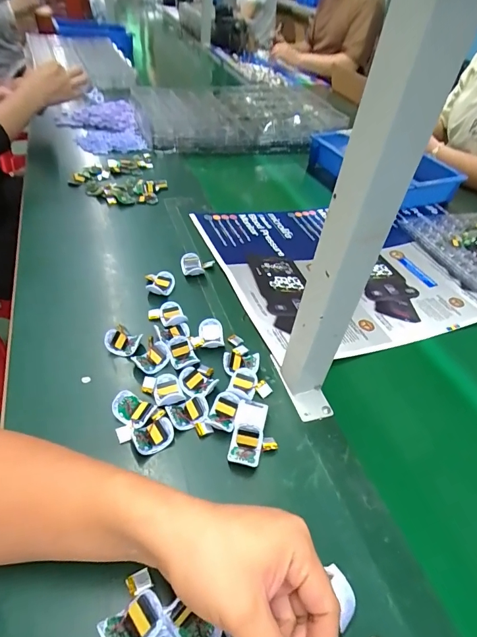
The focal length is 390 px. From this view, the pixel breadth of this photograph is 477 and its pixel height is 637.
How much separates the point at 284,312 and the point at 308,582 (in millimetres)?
356

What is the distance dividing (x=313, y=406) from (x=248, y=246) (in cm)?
32.4

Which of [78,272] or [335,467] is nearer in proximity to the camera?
[335,467]

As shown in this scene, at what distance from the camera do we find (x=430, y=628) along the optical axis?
0.979 feet

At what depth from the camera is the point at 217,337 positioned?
0.489 m

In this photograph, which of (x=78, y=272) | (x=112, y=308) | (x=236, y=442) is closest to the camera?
(x=236, y=442)

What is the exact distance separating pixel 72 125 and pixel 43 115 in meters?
0.122

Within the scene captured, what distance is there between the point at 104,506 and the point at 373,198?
278 mm

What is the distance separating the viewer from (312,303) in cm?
35.8

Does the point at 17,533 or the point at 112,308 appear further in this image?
the point at 112,308

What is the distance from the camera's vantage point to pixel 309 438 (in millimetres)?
411

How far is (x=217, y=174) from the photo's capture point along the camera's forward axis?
94.3 cm

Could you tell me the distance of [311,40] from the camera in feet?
5.170

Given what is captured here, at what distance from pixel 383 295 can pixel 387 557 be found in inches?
15.31

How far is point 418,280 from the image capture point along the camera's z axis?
2.162 ft

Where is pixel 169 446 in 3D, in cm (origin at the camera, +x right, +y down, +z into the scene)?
(-6.9, 12.8, 39.1)

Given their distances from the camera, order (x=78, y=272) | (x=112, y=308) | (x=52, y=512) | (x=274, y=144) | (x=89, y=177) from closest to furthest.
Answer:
(x=52, y=512), (x=112, y=308), (x=78, y=272), (x=89, y=177), (x=274, y=144)

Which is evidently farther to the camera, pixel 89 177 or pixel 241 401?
pixel 89 177

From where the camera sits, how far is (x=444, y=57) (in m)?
0.219

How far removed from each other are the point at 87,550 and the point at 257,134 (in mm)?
886

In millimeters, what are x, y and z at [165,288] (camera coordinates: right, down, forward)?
(-104, -42, 551)

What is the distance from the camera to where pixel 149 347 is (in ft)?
1.553

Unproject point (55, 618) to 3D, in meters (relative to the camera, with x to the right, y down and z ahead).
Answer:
(-0.139, 0.227, 0.295)
